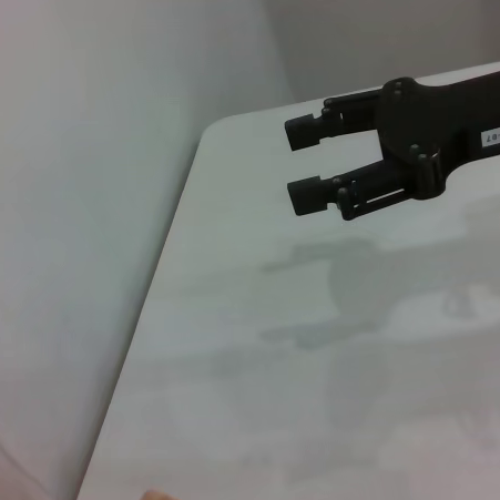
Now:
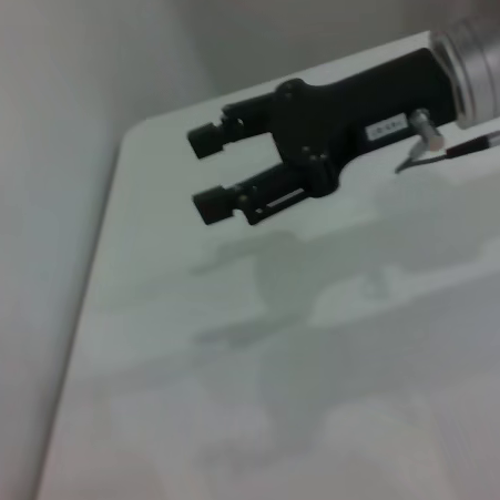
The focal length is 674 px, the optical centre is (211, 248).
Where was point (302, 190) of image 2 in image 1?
[403, 190]
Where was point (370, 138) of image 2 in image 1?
[484, 144]
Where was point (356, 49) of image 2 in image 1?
[443, 74]
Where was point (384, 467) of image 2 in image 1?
[452, 492]
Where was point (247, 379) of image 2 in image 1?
[311, 383]
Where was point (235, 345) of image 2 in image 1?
[301, 347]
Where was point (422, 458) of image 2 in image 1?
[496, 488]
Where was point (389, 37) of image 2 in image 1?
[480, 65]
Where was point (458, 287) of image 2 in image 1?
out of view
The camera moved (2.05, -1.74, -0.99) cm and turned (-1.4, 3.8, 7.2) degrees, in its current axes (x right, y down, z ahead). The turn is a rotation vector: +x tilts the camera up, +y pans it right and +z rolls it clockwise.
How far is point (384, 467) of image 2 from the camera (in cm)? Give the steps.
In image 1: (452, 492)
Lens distortion: small
Without the rotation = (452, 492) rotated by (1.4, -3.8, -7.2) degrees = (428, 440)
Shift in x = 428 - 384 = 44 px
Pixels from centre = 428 - 211 = 217 px
Depth = (focal length * move right - pixels from centre * move ahead) / shift = (674 * 2.05 - 217 * (-0.99)) / 44 = (1381.7 - (-214.83)) / 44 = 1596.53 / 44 = 36.3 cm
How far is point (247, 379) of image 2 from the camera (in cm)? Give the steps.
In image 1: (311, 383)
Lens distortion: small
Without the rotation = (311, 383) rotated by (1.4, -3.8, -7.2) degrees = (280, 354)
Shift in x = 280 - 247 = 33 px
Pixels from centre = 280 - 211 = 69 px
Depth = (focal length * move right - pixels from centre * move ahead) / shift = (674 * 2.05 - 69 * (-0.99)) / 33 = (1381.7 - (-68.31)) / 33 = 1450.01 / 33 = 43.9 cm
